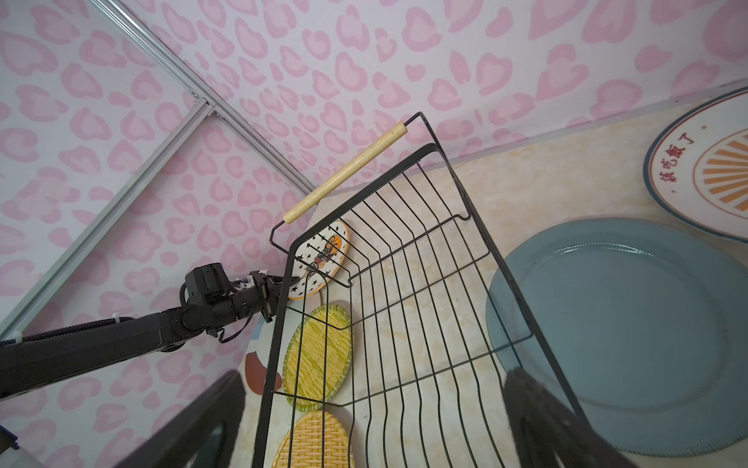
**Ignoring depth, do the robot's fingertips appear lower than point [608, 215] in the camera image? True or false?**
True.

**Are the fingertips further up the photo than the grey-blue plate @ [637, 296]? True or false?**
False.

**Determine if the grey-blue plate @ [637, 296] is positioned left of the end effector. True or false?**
False.

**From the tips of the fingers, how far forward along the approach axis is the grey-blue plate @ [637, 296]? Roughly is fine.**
6 in.

